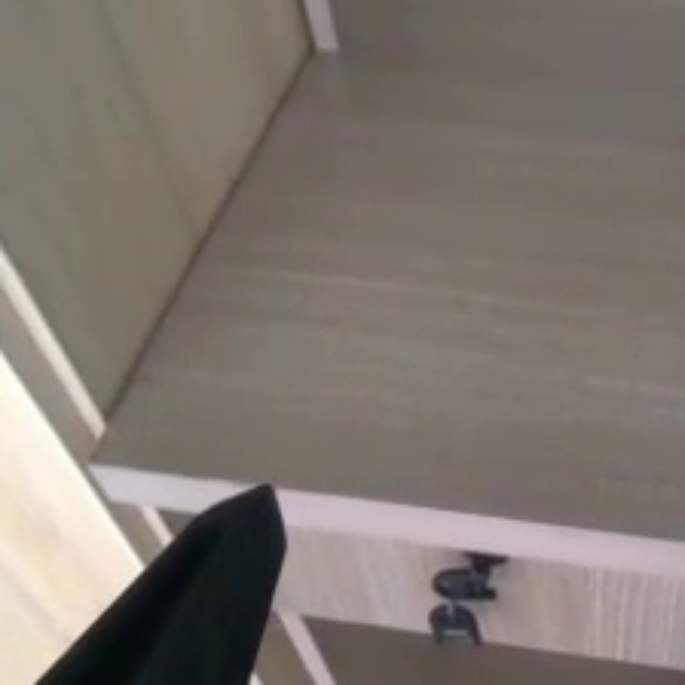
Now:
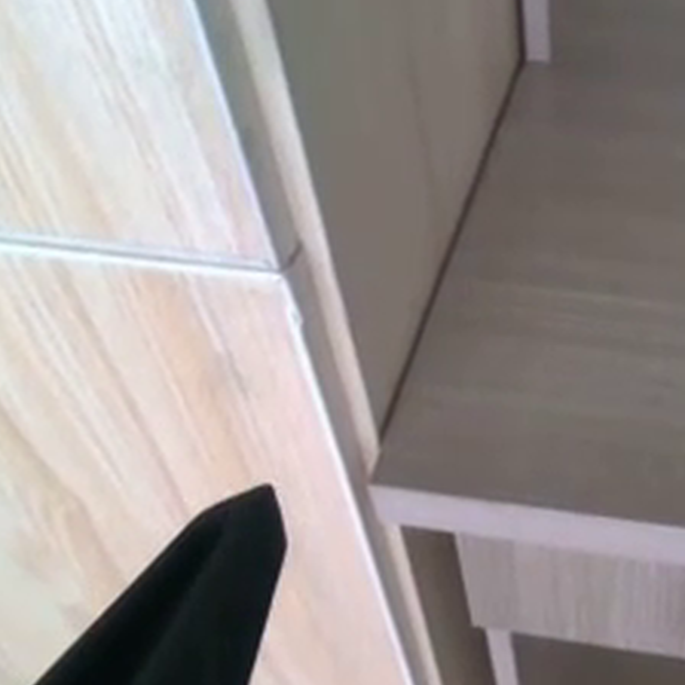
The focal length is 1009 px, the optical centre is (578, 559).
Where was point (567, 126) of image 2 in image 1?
[344, 116]
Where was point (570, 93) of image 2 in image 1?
[353, 83]
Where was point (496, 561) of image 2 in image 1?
hidden
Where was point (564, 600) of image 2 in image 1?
[320, 579]
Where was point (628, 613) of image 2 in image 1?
[383, 591]
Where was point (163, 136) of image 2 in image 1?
out of view
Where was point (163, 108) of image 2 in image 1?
out of view
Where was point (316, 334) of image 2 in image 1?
out of view
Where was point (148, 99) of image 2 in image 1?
out of view
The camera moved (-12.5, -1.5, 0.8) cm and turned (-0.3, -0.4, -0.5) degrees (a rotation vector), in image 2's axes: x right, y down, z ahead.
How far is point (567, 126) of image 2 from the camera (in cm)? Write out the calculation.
Same point in image 1: (344, 116)
Lens distortion: small
Without the rotation = (344, 116) rotated by (0.3, 0.4, 0.5) degrees = (355, 108)
Parallax in x = 355 − 567 = -212 px
Pixels from centre = 355 − 578 = -223 px
Depth = (focal length × move right − pixels from centre × move ahead) / parallax = (1009 × (-12.5) − (-223) × 0.8) / (-212) = (-12612.5 − (-178.4)) / (-212) = -12434.1 / (-212) = 58.7 cm
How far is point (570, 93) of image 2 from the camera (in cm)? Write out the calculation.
Same point in image 1: (353, 83)
Lens distortion: small
Without the rotation = (353, 83) rotated by (0.3, 0.4, 0.5) degrees = (364, 75)
Parallax in x = 364 − 570 = -206 px
Pixels from centre = 364 − 578 = -214 px
Depth = (focal length × move right − pixels from centre × move ahead) / parallax = (1009 × (-12.5) − (-214) × 0.8) / (-206) = (-12612.5 − (-171.2)) / (-206) = -12441.3 / (-206) = 60.4 cm
